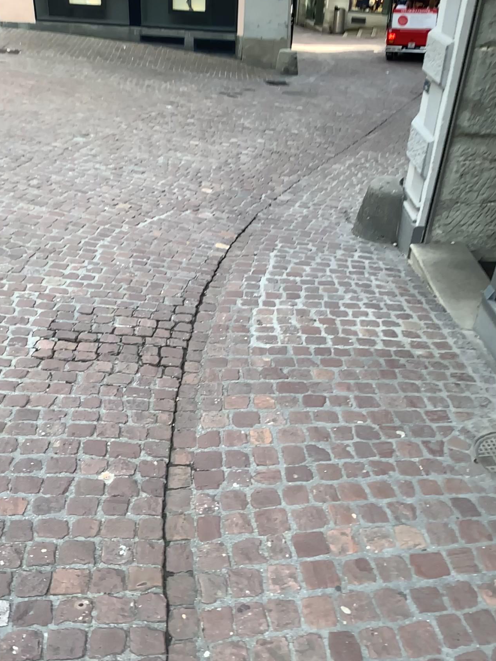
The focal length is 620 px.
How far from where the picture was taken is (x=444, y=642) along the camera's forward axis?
1621 mm

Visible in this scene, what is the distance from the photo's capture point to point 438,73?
3598mm

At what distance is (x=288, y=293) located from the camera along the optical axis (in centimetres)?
358

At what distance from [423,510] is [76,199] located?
367cm

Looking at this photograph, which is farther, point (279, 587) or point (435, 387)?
point (435, 387)

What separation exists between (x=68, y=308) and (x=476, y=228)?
8.69ft

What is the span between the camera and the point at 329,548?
6.17ft

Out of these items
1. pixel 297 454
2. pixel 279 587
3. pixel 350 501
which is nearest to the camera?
pixel 279 587

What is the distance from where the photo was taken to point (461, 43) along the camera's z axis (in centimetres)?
345

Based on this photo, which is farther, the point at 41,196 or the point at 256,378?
the point at 41,196

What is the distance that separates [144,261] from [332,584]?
8.41 ft

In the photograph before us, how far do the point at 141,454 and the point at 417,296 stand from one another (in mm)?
2007

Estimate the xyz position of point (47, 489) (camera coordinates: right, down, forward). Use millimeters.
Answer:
(-649, 516, 2030)

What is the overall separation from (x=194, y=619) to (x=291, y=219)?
361cm

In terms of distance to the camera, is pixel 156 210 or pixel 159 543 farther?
pixel 156 210

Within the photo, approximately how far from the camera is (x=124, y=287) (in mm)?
3512

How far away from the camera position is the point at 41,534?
186cm

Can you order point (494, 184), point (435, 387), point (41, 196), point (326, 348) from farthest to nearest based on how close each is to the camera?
point (41, 196) → point (494, 184) → point (326, 348) → point (435, 387)

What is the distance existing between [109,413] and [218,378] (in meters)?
0.52

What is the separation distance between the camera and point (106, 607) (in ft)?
5.49

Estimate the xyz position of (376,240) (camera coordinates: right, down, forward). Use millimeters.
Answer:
(916, -642, 4430)

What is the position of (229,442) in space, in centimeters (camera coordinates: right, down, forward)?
(-7, 42, 234)

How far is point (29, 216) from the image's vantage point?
4.34 meters
